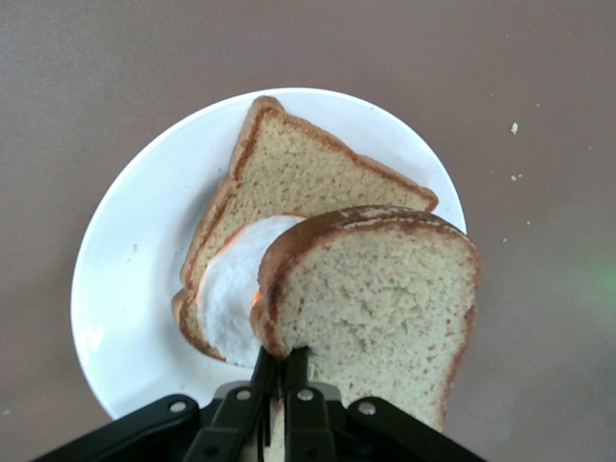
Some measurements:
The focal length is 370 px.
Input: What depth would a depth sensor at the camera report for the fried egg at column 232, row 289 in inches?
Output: I'd say 7.0 inches.
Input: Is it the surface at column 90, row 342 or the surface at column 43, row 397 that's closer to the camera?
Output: The closer one is the surface at column 90, row 342.
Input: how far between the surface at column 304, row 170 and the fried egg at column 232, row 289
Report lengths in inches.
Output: Just about 2.6 inches.
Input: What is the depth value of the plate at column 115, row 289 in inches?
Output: It's roughly 6.9 inches from the lens.
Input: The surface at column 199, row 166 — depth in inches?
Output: Looks like 6.9 inches.
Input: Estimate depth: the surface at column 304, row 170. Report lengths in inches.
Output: That's 7.0 inches.
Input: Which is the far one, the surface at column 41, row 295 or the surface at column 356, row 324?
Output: Looks like the surface at column 41, row 295.
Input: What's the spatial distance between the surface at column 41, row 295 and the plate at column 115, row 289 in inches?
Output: Roughly 1.9 inches.
